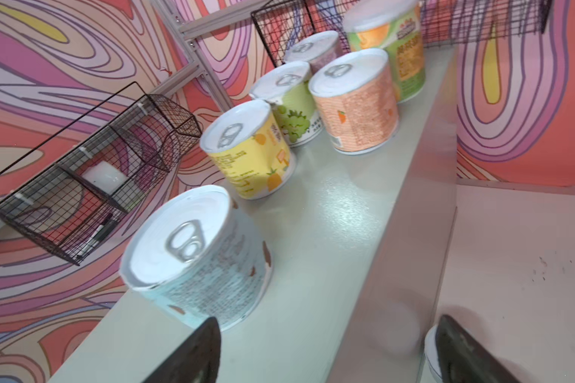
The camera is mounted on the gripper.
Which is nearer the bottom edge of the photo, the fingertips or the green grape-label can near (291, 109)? the fingertips
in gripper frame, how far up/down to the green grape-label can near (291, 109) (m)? 0.033 metres up
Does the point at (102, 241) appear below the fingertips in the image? no
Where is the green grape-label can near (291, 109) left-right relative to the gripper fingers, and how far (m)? 0.031 metres left
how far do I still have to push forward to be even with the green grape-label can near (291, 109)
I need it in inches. ~8.5 inches
